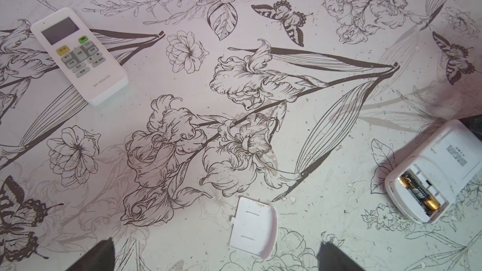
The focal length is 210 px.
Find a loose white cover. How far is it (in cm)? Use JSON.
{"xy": [252, 232], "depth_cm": 21.6}
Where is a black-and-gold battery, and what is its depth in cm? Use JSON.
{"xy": [422, 193], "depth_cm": 22.8}
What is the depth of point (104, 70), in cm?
24.5
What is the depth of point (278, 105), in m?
0.27
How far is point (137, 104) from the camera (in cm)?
25.4
